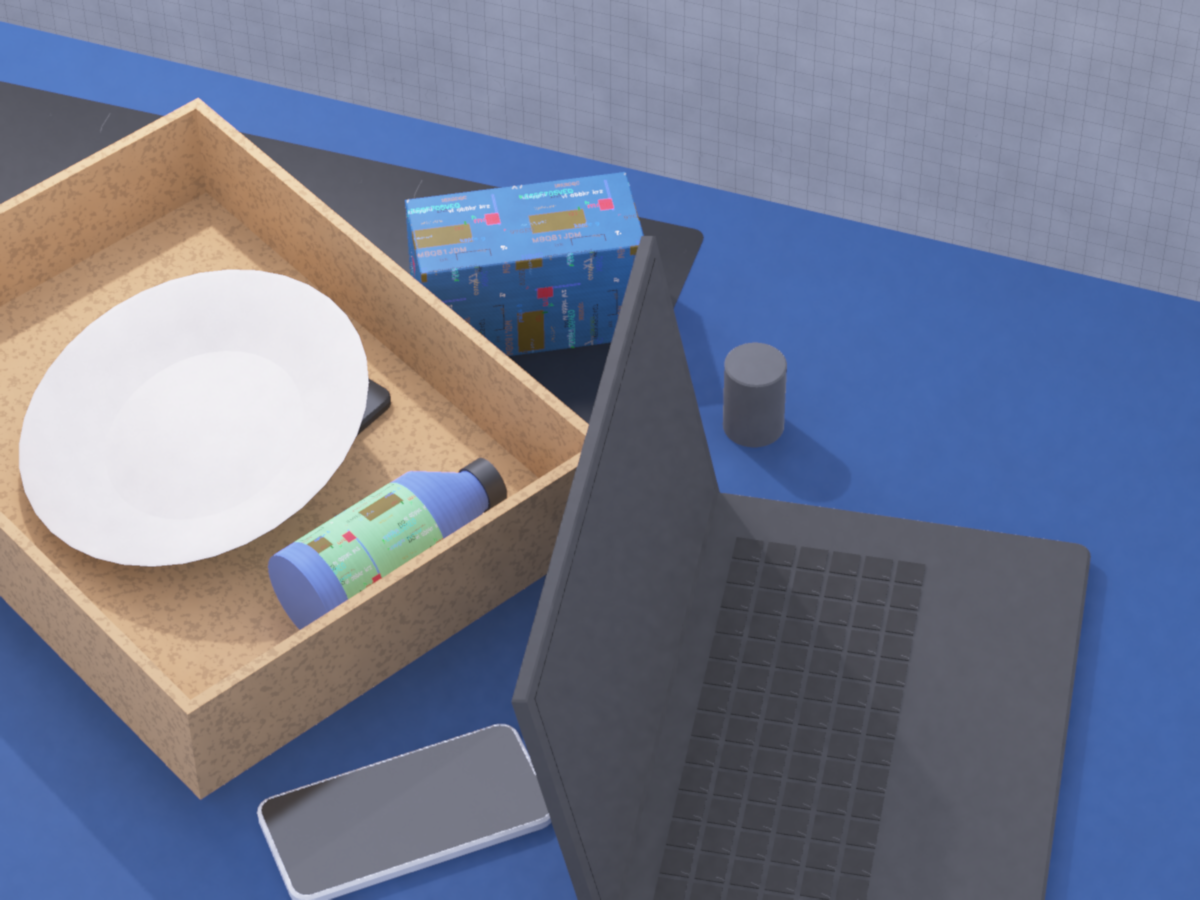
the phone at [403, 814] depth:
6.0 feet
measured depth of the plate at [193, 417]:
6.6 feet
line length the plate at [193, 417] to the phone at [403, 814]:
1.0 feet
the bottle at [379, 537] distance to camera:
6.3 feet
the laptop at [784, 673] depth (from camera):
6.2 feet
